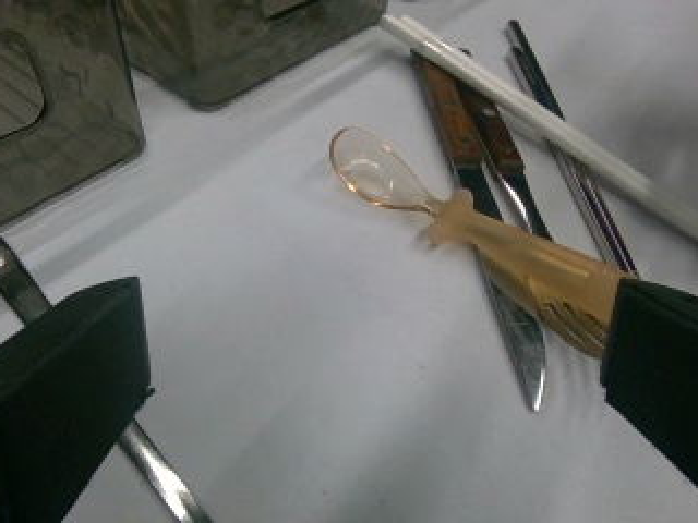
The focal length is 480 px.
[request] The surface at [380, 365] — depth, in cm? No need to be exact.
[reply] 15
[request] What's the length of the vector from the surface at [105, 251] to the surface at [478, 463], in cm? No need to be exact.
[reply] 14
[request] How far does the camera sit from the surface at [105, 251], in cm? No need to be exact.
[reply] 16
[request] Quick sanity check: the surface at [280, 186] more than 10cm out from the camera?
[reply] yes
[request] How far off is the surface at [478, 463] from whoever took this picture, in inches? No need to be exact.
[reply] 5
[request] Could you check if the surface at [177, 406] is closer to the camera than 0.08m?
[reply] no
